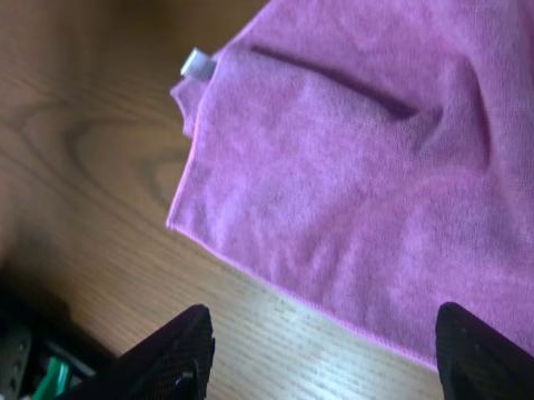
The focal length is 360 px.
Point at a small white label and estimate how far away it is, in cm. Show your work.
Location: (200, 65)
Edges: (193, 77), (206, 54)
Span in pixels = sqrt((206 - 193)^2 + (77 - 54)^2) = 26 px
Real span ≈ 1.9 cm
Depth = focal length * real span / span in pixels = 360 * 1.9 / 26 = 26.3 cm
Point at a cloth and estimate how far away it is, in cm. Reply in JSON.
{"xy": [385, 189], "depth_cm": 21.7}
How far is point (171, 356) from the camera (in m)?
0.074
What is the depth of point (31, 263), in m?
0.361
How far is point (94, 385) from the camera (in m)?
0.059
